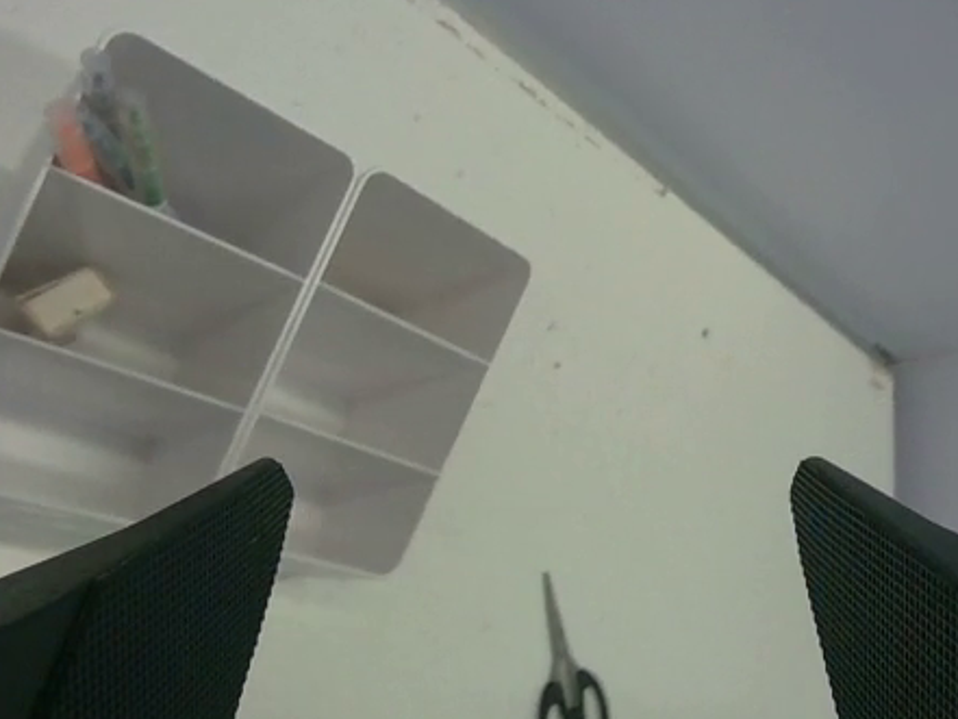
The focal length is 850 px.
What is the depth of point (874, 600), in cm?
11.2
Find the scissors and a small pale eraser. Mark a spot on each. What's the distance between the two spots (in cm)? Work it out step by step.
Scissors: pixel (565, 715), depth ≈ 52.9 cm
Small pale eraser: pixel (64, 303), depth ≈ 31.6 cm
Offset across the image ≈ 30.5 cm
Depth offset = 52.9 - 31.6 = 21.3 cm
Distance = sqrt(offset across the image^2 + depth offset^2) = sqrt(30.5^2 + 21.3^2) = 37.2 cm
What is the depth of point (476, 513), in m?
0.513
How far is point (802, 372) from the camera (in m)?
0.846
